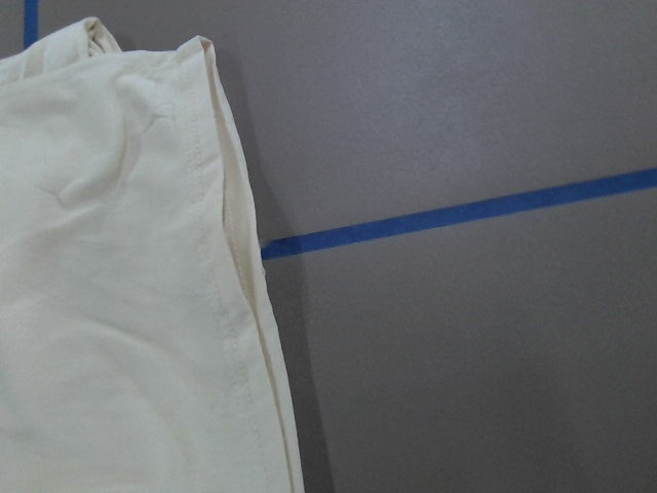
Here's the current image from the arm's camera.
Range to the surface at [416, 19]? roughly 27.8 centimetres
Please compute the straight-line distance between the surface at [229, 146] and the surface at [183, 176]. roughly 3.1 centimetres
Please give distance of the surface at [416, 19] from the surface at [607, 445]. roughly 24.4 centimetres
